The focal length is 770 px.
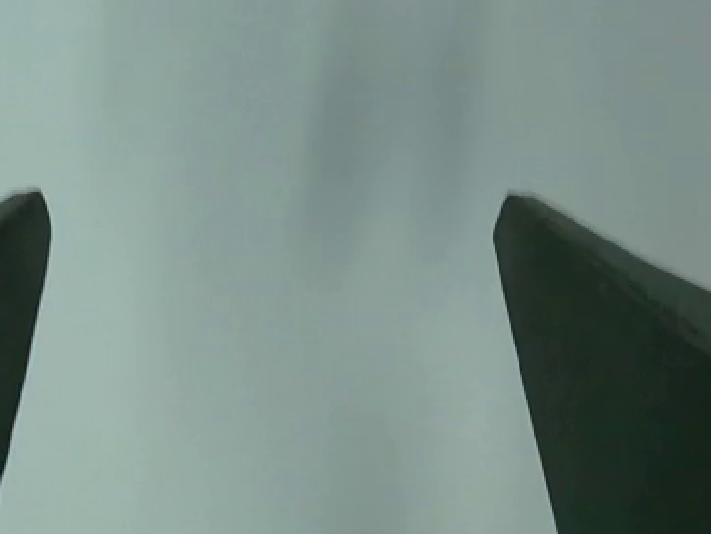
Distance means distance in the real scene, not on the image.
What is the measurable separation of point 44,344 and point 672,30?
0.320 meters

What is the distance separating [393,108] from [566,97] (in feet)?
0.246

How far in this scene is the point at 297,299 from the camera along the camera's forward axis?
0.340 meters

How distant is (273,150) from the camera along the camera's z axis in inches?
13.76

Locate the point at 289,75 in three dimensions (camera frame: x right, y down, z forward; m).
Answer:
(-0.031, -0.090, 0.354)

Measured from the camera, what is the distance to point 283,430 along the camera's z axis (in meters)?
0.335

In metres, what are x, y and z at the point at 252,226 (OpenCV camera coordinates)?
(-0.047, -0.018, 0.346)

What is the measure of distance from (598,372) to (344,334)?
228 millimetres

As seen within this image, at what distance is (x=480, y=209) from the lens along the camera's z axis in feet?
1.102

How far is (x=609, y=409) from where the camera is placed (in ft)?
0.357

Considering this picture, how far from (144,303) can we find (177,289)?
18 millimetres

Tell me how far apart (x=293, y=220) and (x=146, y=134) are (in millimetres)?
87

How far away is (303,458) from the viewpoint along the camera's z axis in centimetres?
33.3

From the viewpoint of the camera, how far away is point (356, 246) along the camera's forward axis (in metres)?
0.339

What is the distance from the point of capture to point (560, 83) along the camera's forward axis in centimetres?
33.9

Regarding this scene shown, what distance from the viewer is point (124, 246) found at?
35.3cm

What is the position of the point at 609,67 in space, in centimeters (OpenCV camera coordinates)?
(11.0, -8.6, 33.6)

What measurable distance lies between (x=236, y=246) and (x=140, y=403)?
0.085 metres
